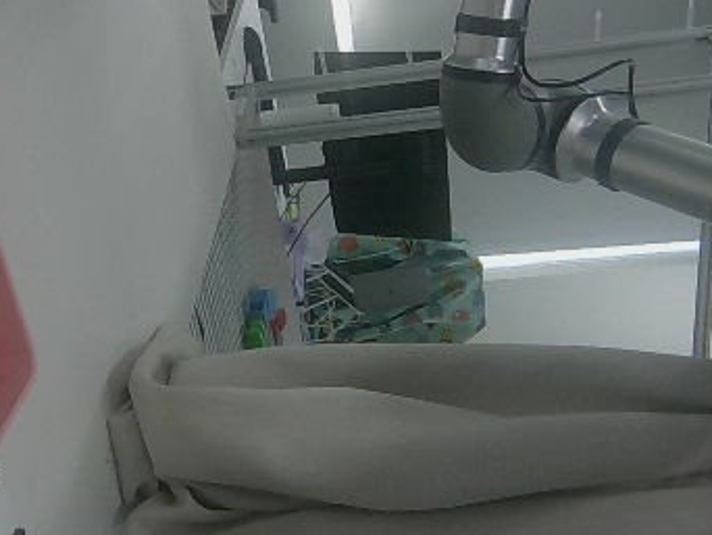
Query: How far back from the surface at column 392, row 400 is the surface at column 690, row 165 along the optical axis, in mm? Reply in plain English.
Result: I'd say 164 mm.
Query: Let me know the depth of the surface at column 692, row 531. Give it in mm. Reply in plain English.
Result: That's 929 mm.
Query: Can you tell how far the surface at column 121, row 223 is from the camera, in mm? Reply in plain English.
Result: Maybe 1030 mm.
